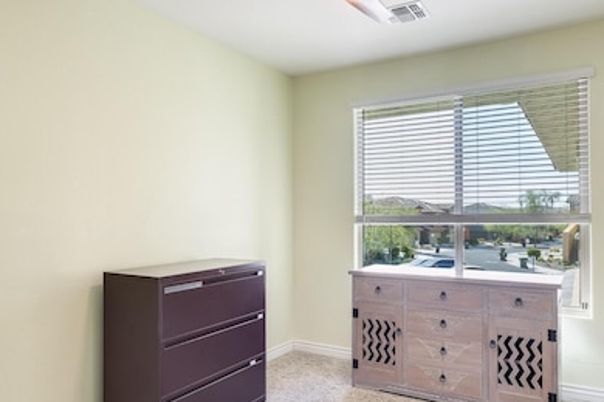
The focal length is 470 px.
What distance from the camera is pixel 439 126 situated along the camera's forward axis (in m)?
4.04

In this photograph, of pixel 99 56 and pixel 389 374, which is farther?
pixel 389 374

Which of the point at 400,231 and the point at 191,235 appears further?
the point at 400,231

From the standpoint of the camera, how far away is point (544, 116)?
144 inches

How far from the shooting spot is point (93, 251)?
2.60m

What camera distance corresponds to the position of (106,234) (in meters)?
2.68

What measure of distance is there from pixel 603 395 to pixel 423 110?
2423 millimetres

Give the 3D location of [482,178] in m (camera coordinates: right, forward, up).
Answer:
(1.38, 3.85, 0.17)

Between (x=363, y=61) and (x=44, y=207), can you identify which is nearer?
(x=44, y=207)

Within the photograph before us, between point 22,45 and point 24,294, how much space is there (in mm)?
1251

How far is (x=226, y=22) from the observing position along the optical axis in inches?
130

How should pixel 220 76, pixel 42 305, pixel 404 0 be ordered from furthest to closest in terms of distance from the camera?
pixel 220 76 → pixel 404 0 → pixel 42 305

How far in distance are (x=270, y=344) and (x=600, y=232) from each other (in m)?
2.64

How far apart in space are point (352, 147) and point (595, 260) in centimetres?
201

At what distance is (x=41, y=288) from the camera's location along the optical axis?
7.58 feet

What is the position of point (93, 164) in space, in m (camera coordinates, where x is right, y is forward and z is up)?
(-1.20, 2.63, 0.21)

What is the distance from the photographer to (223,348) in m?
2.84

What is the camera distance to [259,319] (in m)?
3.21

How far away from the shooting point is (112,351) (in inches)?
99.8

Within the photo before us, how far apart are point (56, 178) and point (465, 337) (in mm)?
2722

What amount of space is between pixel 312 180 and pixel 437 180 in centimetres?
113

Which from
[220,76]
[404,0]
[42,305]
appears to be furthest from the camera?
[220,76]

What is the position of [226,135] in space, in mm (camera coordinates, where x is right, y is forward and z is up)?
(-608, 3751, 521)
